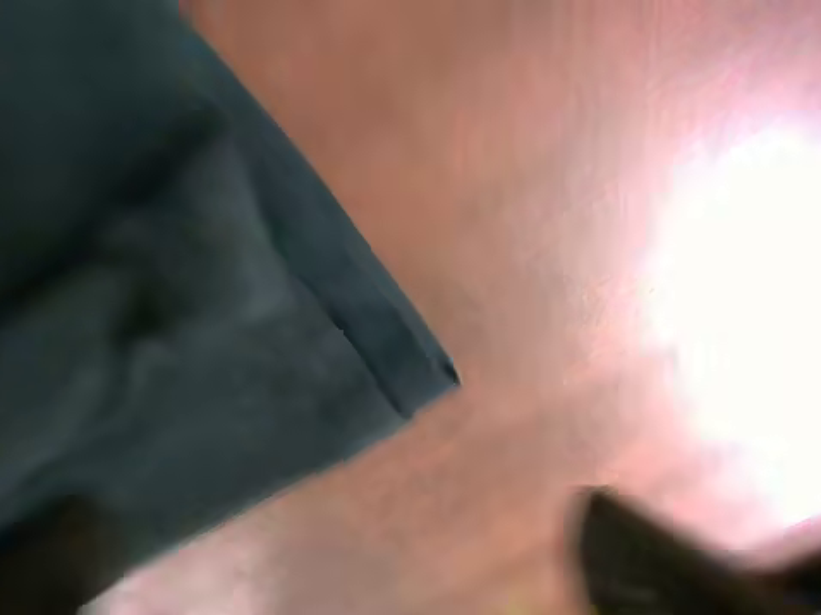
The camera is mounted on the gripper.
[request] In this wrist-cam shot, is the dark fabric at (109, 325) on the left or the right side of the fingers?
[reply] left
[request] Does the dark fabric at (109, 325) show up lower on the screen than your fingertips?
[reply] no
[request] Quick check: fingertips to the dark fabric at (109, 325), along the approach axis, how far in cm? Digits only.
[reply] 13.2
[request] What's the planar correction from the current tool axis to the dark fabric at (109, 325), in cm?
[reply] left: 9.5, then down: 3.1
